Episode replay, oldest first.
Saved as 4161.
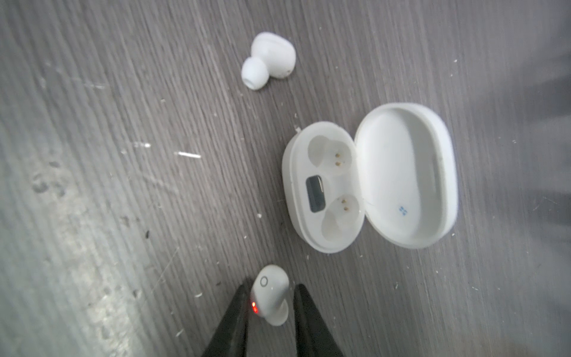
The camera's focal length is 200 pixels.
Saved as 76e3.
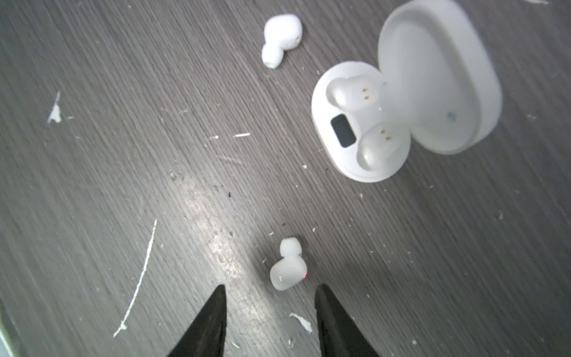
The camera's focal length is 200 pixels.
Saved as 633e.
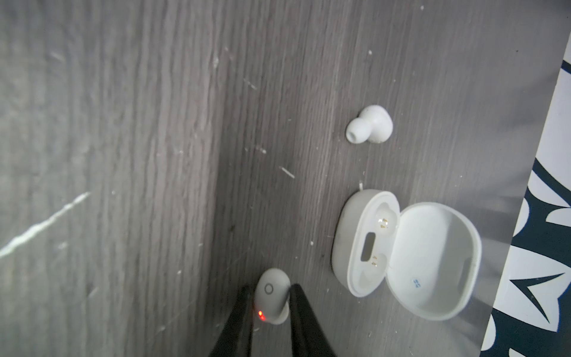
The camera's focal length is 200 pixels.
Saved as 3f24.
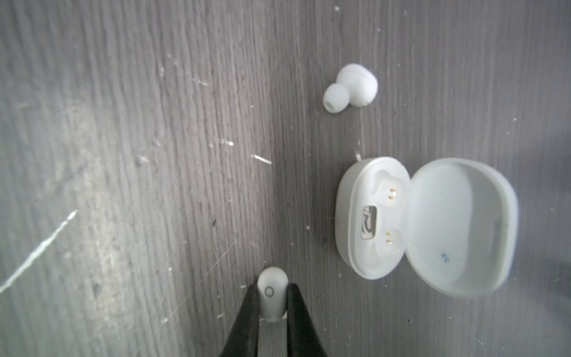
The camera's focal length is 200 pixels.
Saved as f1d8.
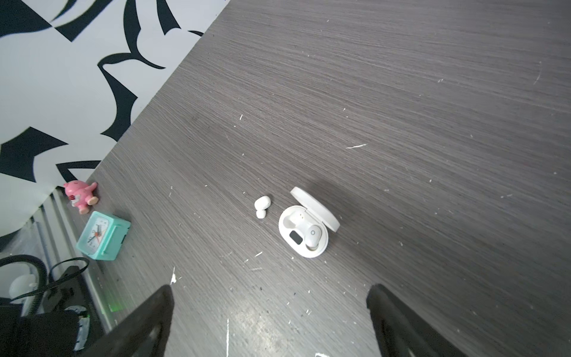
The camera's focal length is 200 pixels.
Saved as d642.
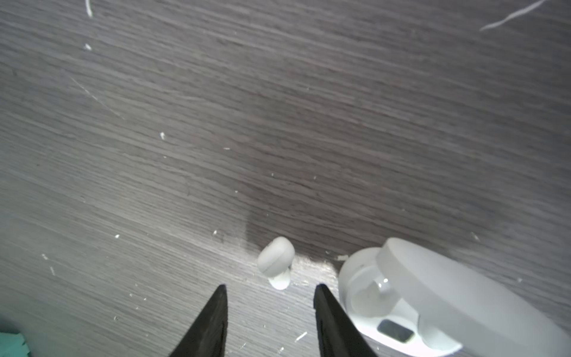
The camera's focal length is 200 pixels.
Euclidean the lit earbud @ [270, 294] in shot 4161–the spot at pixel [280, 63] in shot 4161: 10.3 cm
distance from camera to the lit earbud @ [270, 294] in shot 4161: 9.7 cm
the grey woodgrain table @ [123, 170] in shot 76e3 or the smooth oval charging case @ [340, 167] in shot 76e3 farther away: the grey woodgrain table
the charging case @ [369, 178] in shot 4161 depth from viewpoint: 9.9 cm
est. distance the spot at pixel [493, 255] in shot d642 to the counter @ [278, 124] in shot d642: 12.0 cm
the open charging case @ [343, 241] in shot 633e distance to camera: 11.4 cm
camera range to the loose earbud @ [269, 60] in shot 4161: 9.1 cm
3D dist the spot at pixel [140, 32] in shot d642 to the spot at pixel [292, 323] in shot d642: 17.1 cm
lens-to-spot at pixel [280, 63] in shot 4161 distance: 9.3 cm
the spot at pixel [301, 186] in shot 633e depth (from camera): 10.4 cm
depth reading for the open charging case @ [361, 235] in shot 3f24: 9.8 cm
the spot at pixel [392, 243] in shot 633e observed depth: 12.3 cm
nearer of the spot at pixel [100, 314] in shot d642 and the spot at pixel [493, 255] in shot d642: the spot at pixel [493, 255] in shot d642
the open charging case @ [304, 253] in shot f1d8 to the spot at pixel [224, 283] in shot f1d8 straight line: 11.1 cm
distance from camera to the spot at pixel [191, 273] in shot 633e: 8.3 cm
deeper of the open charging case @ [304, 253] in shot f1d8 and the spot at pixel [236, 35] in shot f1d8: the spot at pixel [236, 35] in shot f1d8
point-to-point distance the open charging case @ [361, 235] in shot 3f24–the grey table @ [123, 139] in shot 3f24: 11.2 cm
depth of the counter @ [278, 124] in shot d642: 9.8 cm
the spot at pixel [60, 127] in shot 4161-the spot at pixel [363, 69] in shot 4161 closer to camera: the spot at pixel [60, 127] in shot 4161
